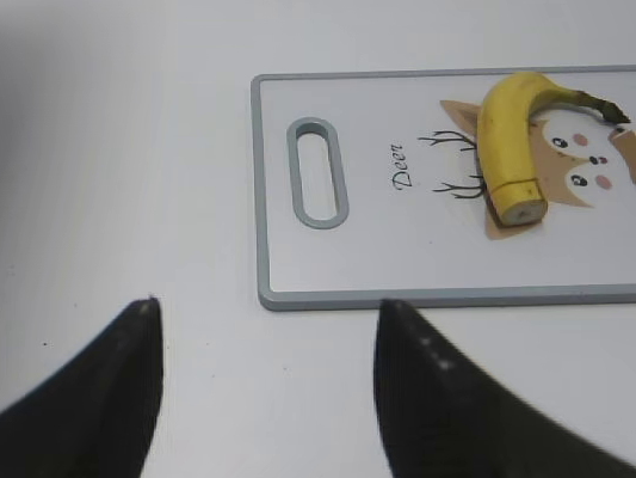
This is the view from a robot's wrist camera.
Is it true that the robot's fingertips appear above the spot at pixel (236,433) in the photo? Yes.
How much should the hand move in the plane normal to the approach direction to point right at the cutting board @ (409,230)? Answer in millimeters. You'd move 102mm right and 100mm down.
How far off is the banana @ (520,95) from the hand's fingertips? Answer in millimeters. 401mm away.
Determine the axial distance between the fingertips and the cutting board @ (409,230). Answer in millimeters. Approximately 275mm.
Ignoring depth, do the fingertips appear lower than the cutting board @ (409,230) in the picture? Yes.
